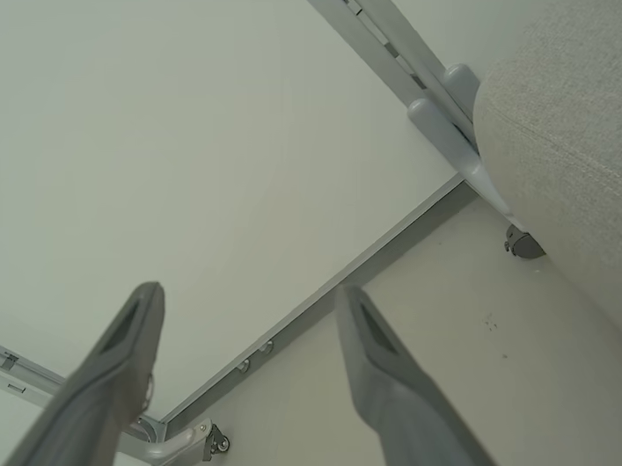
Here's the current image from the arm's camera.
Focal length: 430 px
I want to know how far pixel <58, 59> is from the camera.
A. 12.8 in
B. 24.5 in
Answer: B. 24.5 in
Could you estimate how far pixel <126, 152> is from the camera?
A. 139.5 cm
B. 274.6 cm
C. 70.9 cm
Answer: C. 70.9 cm
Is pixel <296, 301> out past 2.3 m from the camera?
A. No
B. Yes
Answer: A. No
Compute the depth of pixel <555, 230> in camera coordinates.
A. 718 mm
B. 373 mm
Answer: B. 373 mm
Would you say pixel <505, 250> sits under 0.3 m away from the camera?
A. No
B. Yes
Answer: A. No
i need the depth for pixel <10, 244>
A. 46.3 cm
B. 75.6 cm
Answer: B. 75.6 cm
